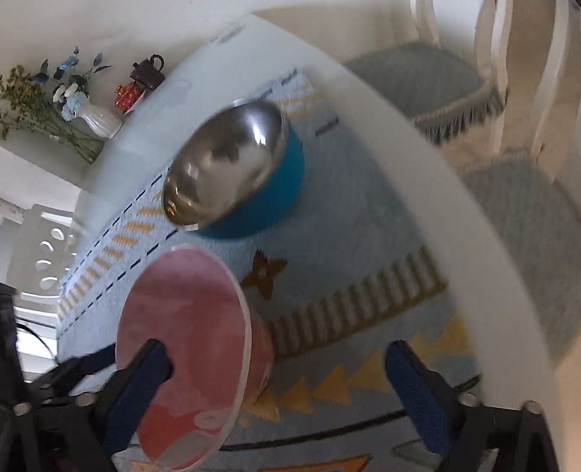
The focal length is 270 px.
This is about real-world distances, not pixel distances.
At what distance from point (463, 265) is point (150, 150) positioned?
500 mm

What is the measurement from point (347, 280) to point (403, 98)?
62.1cm

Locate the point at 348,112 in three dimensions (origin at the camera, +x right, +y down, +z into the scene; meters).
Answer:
(0.056, -0.118, 0.231)

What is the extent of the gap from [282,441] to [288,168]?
0.18 metres

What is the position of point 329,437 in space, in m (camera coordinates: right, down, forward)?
(0.027, 0.125, 0.131)

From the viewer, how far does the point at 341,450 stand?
124mm

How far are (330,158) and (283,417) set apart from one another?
0.20 meters

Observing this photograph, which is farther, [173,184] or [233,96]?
[233,96]

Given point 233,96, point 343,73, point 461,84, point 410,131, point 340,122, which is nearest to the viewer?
point 410,131

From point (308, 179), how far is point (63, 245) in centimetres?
80.9

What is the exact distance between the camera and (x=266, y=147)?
20.0cm

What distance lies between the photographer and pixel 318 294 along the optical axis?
0.18 m

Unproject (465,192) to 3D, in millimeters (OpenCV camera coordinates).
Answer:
(122, -34, 156)

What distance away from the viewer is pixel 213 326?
19.2 centimetres

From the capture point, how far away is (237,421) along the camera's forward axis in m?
0.16

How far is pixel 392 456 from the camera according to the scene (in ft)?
0.36

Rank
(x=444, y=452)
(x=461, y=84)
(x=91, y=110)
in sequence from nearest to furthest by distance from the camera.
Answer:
(x=444, y=452) < (x=461, y=84) < (x=91, y=110)

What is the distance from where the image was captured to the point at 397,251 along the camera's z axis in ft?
0.54

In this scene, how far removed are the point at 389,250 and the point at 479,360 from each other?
92mm

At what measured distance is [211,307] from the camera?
194 millimetres

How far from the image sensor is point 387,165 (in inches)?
7.52

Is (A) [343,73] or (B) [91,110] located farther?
(B) [91,110]

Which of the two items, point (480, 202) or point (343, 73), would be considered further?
point (480, 202)
